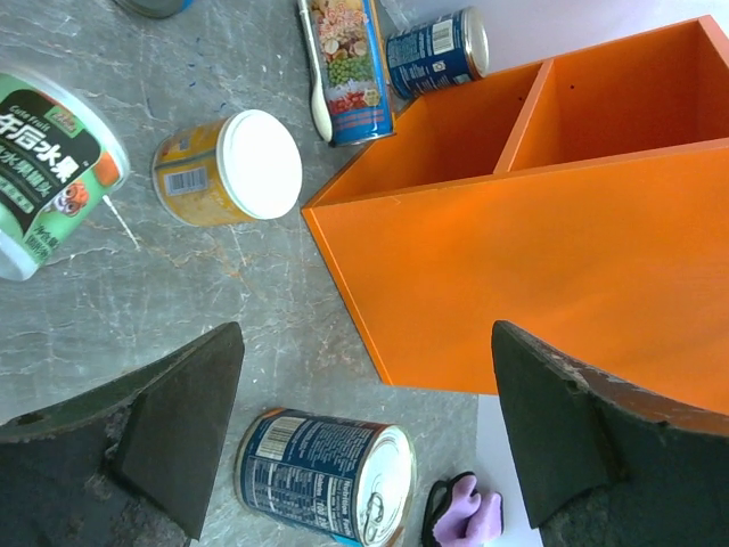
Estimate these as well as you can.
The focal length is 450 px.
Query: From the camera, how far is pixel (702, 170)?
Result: 263 millimetres.
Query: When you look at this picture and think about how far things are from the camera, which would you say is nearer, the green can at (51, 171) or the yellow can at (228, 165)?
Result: The green can.
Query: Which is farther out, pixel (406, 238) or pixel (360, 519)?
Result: Pixel (406, 238).
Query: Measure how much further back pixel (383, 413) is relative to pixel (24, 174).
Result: 356 millimetres.
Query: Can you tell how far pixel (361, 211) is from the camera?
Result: 385 millimetres.
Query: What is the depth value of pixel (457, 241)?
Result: 365 millimetres.
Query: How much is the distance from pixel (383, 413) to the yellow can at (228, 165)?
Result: 370 millimetres.
